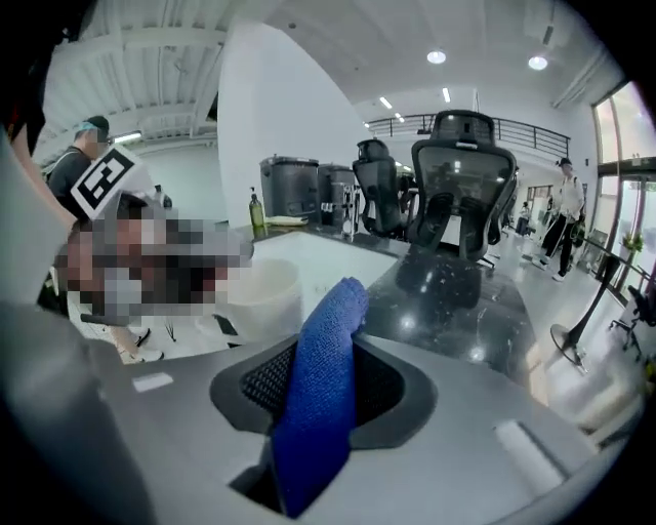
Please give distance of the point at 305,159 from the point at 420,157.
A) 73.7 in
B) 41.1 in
B)
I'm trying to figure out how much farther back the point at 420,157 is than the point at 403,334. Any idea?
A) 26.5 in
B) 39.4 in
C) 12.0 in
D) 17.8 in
D)
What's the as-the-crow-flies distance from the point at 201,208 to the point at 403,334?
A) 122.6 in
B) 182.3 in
B)
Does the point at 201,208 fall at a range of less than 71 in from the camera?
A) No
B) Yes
A)
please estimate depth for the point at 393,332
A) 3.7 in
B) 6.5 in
B)
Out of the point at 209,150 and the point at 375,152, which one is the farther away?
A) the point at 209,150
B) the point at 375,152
A)
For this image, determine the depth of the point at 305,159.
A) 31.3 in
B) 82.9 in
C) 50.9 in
C)
